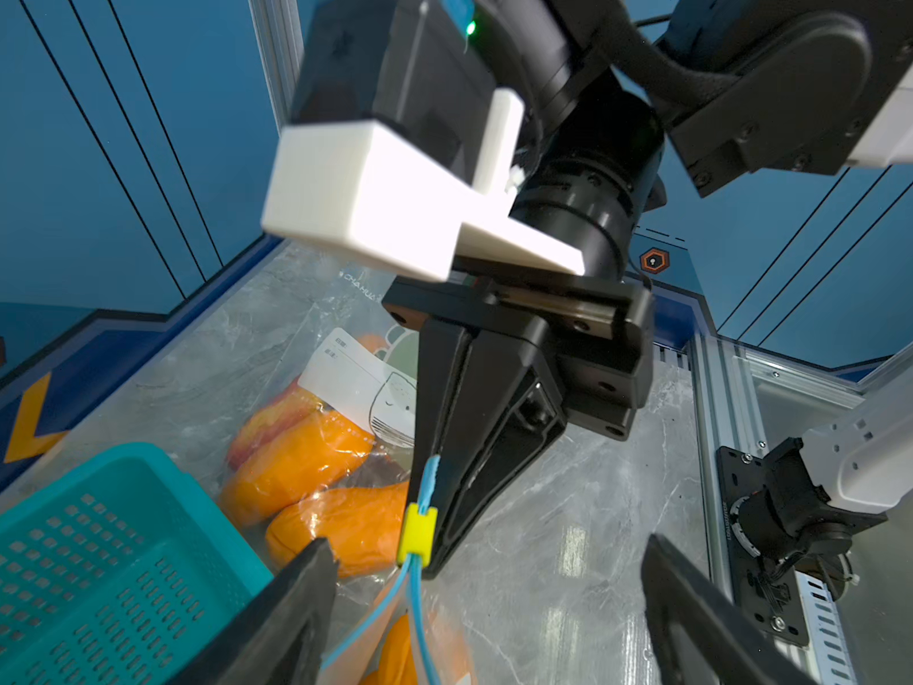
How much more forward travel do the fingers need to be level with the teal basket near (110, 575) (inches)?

6.0 in

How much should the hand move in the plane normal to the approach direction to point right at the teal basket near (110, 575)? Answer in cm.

33.6 cm to the left, 24.1 cm down

